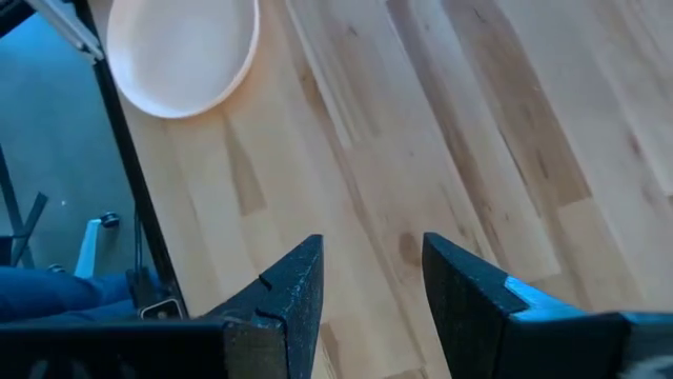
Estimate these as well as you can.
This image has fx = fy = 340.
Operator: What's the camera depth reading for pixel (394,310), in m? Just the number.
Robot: 0.311
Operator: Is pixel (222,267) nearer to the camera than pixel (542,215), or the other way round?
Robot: pixel (542,215)
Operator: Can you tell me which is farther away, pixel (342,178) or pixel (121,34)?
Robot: pixel (121,34)
